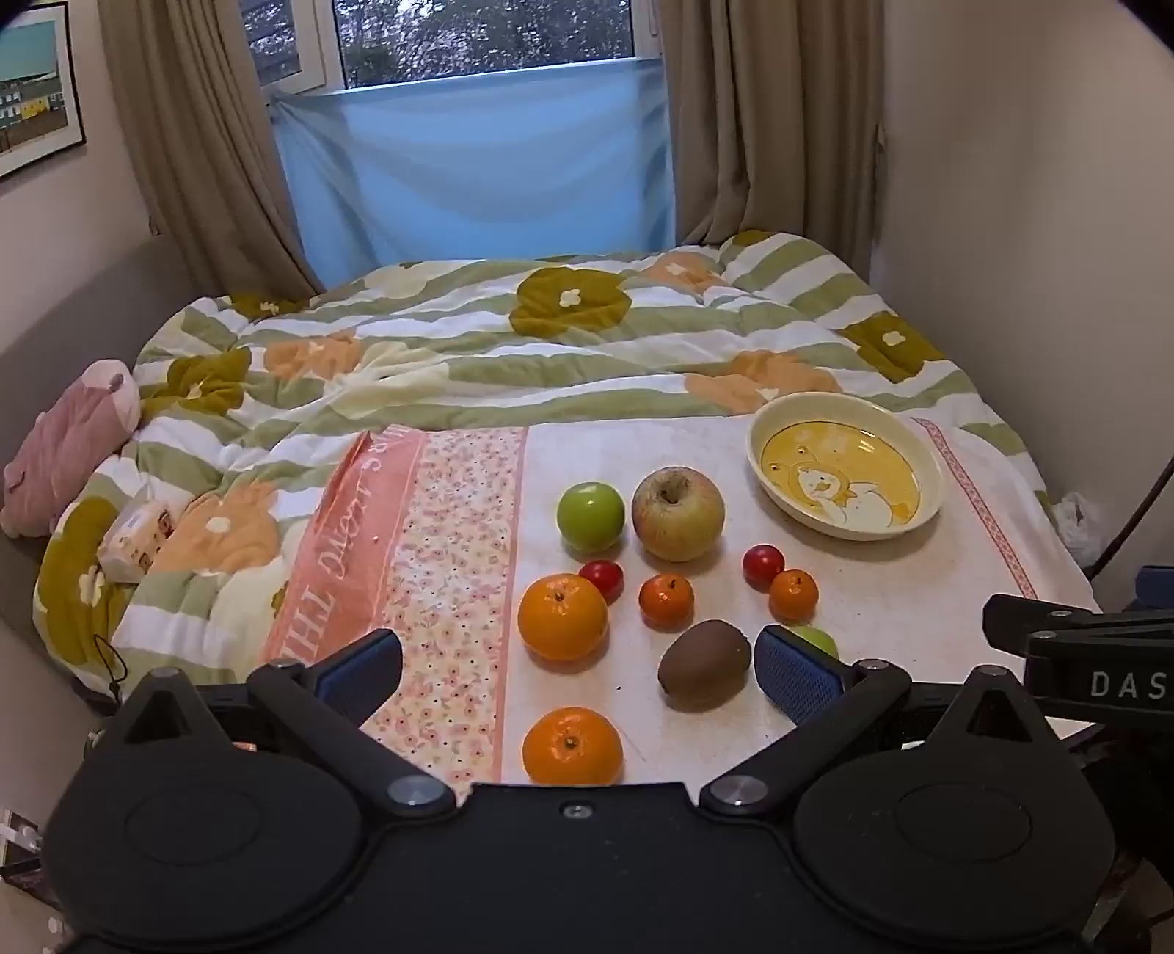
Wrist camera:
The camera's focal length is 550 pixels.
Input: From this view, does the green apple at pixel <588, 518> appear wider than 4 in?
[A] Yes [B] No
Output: [B] No
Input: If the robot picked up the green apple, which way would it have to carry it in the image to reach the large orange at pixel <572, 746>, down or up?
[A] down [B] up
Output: [A] down
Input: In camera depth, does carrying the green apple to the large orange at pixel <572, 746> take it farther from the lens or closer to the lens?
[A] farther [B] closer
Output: [B] closer
